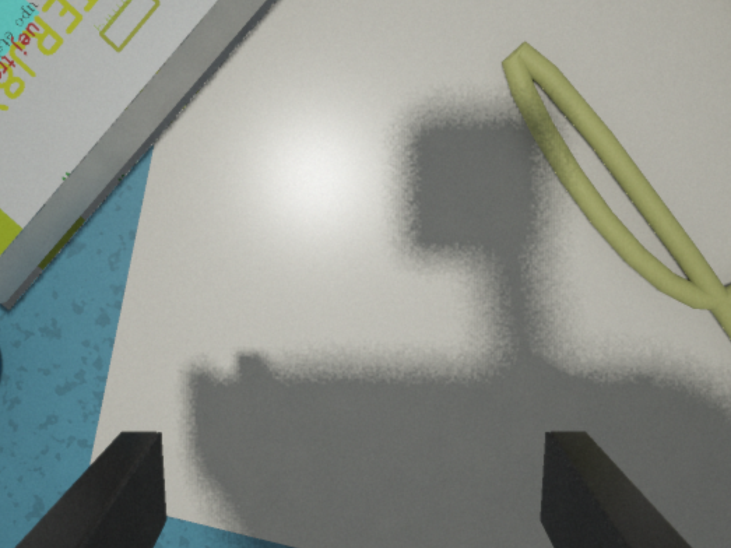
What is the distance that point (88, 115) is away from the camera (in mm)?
140

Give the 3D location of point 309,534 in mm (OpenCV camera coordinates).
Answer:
(-17, 80, 190)

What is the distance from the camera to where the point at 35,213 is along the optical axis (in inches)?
5.63

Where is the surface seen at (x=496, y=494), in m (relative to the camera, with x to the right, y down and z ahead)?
(0.039, 0.066, 0.187)

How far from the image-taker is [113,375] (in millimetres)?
183

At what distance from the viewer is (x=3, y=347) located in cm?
18.2

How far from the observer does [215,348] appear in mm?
181

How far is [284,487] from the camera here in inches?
7.38

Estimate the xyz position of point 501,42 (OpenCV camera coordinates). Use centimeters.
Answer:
(3.7, -6.3, 16.8)

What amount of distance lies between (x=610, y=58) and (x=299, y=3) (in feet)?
0.283

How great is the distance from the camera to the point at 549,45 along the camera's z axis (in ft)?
0.550

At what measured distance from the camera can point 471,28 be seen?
0.167m

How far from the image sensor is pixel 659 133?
0.171 m
